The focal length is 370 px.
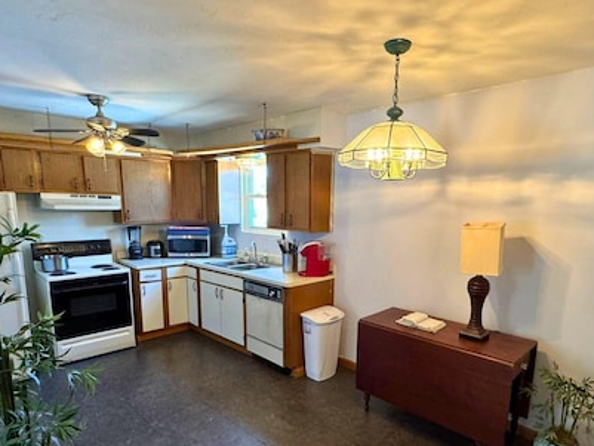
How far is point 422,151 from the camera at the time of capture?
74.3 inches

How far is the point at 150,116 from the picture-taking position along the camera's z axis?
401 centimetres

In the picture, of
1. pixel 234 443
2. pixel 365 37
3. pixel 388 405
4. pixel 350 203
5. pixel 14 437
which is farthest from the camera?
pixel 350 203

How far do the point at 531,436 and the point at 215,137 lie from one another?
4398 millimetres

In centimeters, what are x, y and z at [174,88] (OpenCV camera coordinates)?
(-89, -96, 295)

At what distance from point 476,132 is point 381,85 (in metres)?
0.76

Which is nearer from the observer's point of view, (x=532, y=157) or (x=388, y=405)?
(x=532, y=157)

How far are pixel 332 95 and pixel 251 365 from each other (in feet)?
8.56

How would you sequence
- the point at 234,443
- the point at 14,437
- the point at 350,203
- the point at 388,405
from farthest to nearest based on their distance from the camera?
the point at 350,203, the point at 388,405, the point at 234,443, the point at 14,437

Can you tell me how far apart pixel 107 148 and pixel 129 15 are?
1631mm

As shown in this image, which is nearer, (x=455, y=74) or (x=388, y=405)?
(x=455, y=74)

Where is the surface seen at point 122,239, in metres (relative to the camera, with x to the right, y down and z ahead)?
(-2.12, 0.24, 4.68)

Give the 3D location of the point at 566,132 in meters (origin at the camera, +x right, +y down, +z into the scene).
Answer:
(1.68, -0.54, 2.34)

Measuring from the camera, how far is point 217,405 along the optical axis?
292 cm

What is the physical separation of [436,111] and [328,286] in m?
1.82

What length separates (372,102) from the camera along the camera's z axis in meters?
3.21

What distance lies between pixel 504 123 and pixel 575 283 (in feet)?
3.79

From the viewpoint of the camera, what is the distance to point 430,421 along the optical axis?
2.46 meters

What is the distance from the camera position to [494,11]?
5.44ft

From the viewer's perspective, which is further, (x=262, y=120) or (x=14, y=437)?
(x=262, y=120)

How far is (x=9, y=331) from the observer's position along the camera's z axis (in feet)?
10.8

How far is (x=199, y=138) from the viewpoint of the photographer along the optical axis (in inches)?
202

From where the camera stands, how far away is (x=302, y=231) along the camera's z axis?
12.3 feet
